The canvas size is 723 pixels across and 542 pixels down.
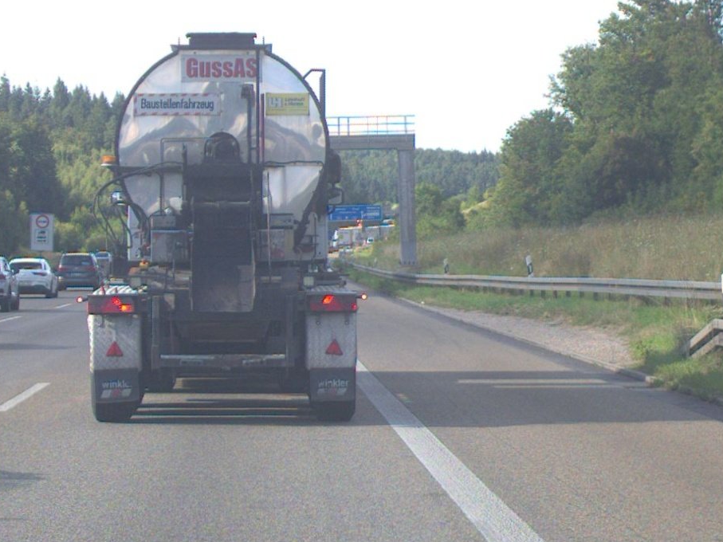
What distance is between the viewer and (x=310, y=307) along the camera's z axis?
957 inches

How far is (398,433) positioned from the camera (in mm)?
23357

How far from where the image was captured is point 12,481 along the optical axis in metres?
18.3

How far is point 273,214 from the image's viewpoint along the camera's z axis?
24794 mm

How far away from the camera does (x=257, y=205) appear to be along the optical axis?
24.7m

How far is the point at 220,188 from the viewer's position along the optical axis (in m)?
25.0

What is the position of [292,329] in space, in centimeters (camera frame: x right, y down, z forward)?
(-62, 52, 2455)

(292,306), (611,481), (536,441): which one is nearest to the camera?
(611,481)

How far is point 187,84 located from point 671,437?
5.61m

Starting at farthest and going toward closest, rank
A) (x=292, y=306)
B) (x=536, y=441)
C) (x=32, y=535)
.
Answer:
1. (x=292, y=306)
2. (x=536, y=441)
3. (x=32, y=535)

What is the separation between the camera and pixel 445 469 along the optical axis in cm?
1933

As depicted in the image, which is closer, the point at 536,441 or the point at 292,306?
the point at 536,441

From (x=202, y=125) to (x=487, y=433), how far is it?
4.03 m

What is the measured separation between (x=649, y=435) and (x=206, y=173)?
16.0ft

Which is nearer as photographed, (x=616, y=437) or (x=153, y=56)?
(x=616, y=437)

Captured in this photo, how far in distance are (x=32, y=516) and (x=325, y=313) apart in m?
12.5

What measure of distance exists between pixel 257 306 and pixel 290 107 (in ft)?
6.55

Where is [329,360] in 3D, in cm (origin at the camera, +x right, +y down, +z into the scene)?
(-28, 80, 2430)

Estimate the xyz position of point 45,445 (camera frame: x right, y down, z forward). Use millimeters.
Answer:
(-2520, 1386, 21715)

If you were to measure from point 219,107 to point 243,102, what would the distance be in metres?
0.25

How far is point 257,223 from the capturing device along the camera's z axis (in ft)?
81.9

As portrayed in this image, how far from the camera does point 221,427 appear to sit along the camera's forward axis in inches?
943

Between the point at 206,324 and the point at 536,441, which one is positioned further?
the point at 206,324
